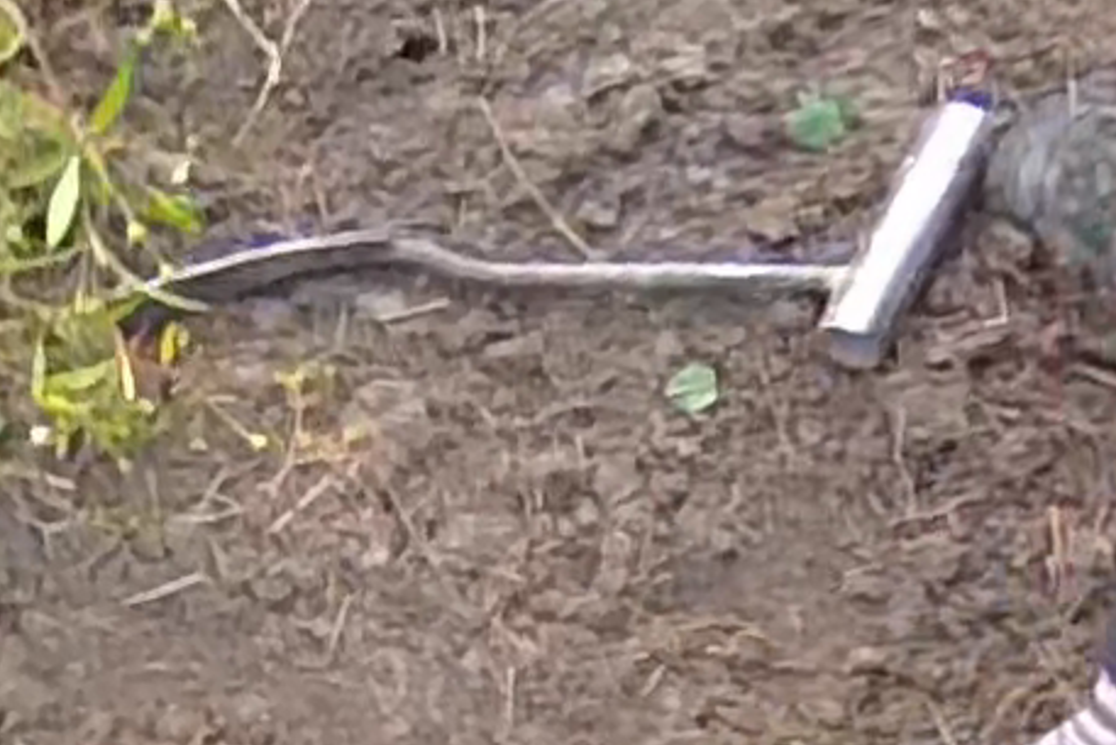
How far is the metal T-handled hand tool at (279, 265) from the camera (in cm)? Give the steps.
Opposite edges: (132, 319), (992, 137)
True size parallel to the image plane ~ 34.5 cm
Apparent size = sqrt((992 - 132)**2 + (319 - 137)**2) = 879 px
Focal length ~ 1590 px
Depth = focal length * true size / apparent size = 1590 * 34.5 / 879 = 62.4 cm
